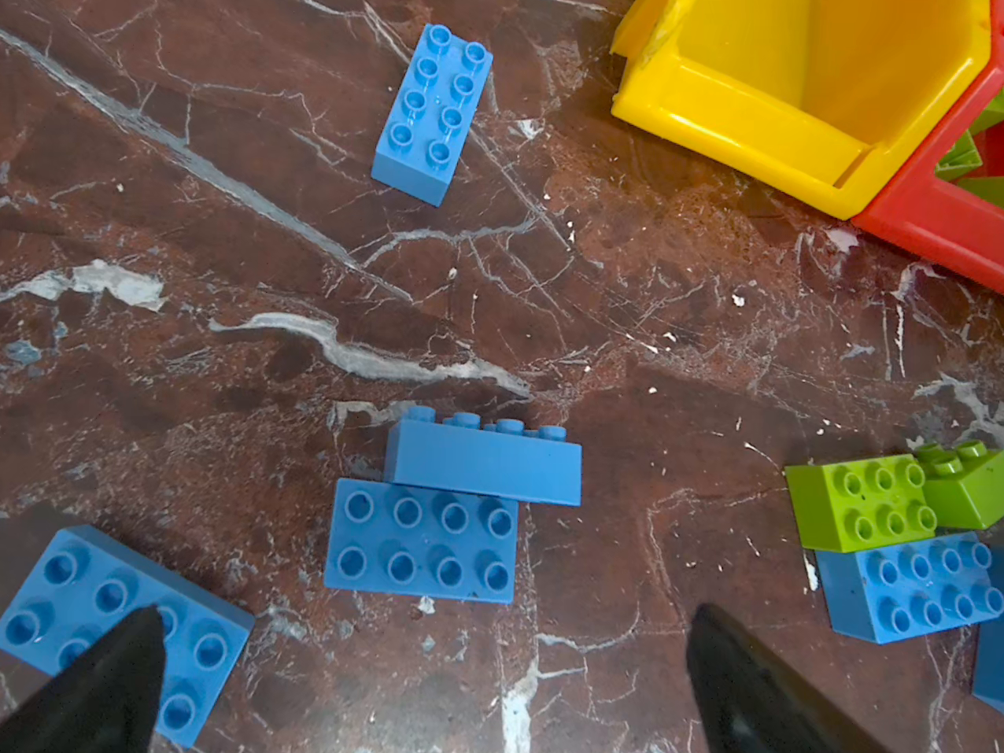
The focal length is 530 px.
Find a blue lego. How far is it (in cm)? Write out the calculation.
Pixel: (418, 542)
Edge pixels: (330, 532), (516, 553)
Apparent size = √((516 - 330)² + (553 - 532)²) = 187 px
Physical size ≈ 6.3 cm
Depth = focal length × physical size / apparent size = 530 × 6.3 / 187 = 17.9 cm
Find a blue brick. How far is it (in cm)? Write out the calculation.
Pixel: (423, 135)
Edge pixels: (403, 190), (462, 39)
Apparent size = √((462 - 403)² + (190 - 39)²) = 162 px
Physical size ≈ 6.7 cm
Depth = focal length × physical size / apparent size = 530 × 6.7 / 162 = 21.9 cm
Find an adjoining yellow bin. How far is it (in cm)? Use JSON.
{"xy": [801, 37], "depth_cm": 29.3}
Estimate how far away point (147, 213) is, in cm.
20.2
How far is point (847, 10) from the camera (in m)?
0.27
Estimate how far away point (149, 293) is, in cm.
19.6
